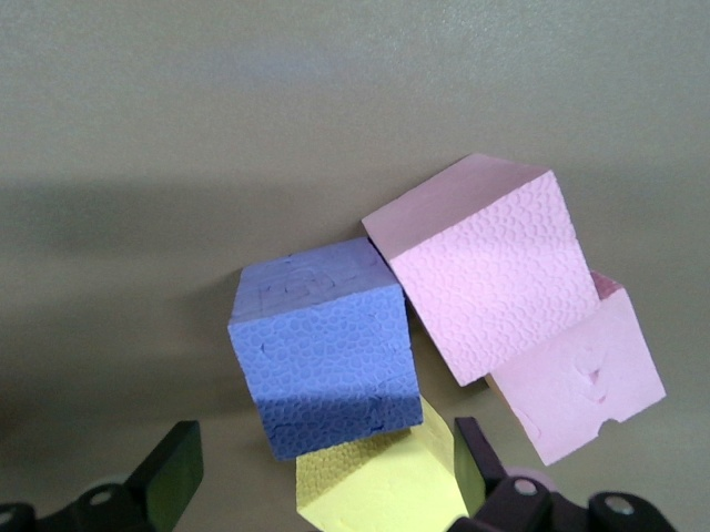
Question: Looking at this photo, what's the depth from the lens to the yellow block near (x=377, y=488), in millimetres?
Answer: 170

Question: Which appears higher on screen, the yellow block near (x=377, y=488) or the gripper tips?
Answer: the gripper tips

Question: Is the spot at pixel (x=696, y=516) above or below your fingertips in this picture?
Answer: below

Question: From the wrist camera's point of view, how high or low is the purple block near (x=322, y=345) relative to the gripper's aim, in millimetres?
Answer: up 36

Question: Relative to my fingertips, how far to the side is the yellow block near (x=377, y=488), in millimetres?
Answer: right 19

